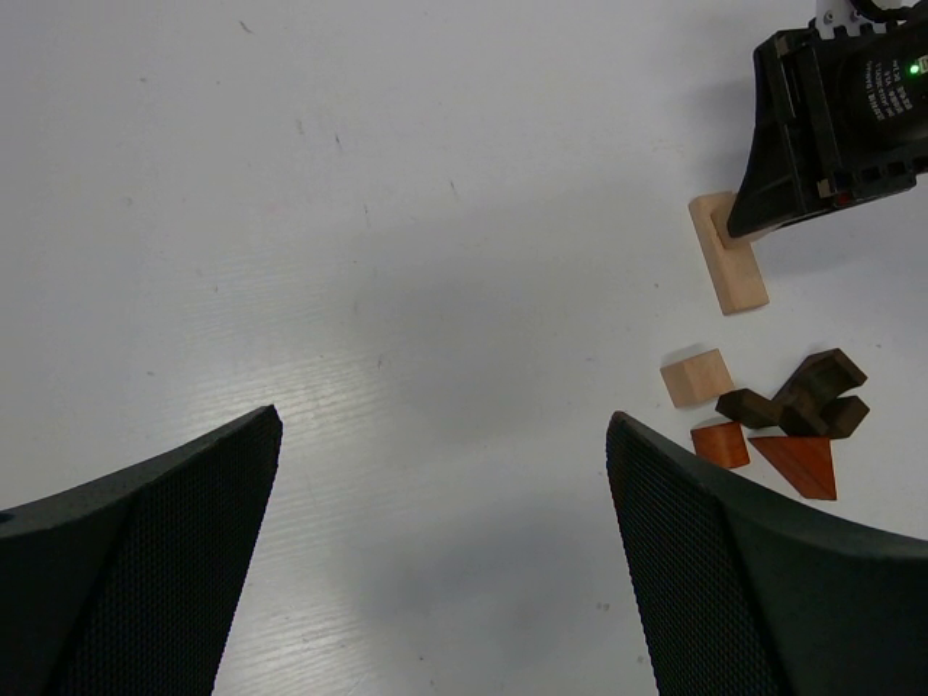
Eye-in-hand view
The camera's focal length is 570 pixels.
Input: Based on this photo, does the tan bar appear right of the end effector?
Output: yes
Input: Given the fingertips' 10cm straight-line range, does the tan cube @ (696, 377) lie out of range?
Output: yes
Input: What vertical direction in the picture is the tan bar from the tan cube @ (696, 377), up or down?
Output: up
